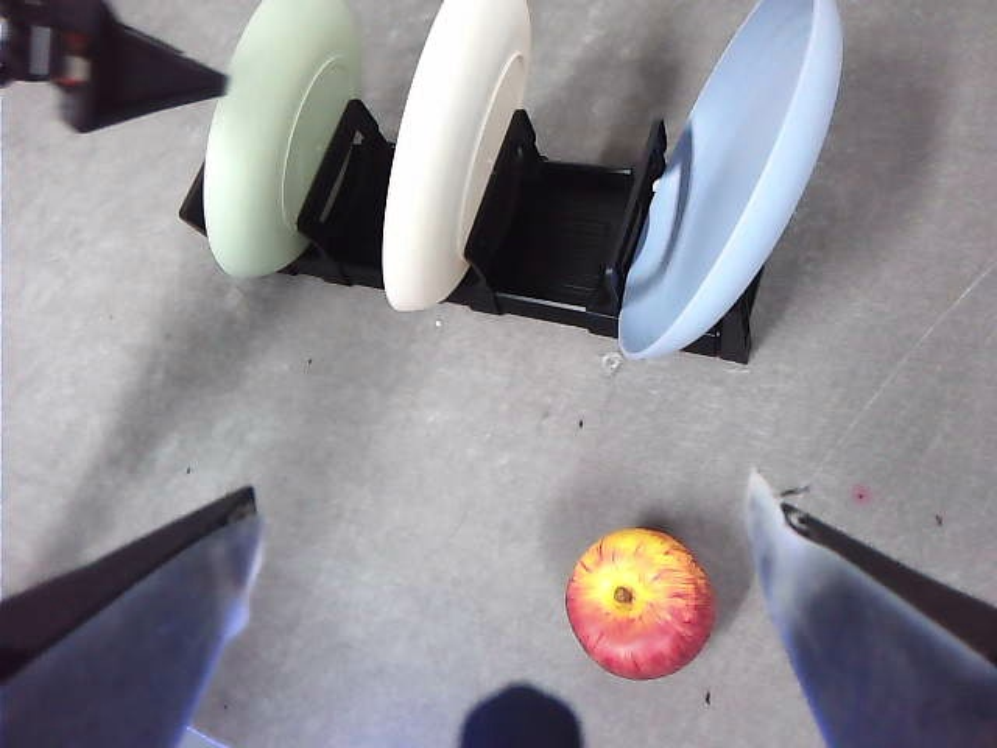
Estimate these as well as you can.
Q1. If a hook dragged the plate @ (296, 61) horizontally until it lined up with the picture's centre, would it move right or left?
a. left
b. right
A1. b

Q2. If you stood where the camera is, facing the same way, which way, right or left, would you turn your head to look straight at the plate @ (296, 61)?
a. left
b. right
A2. a

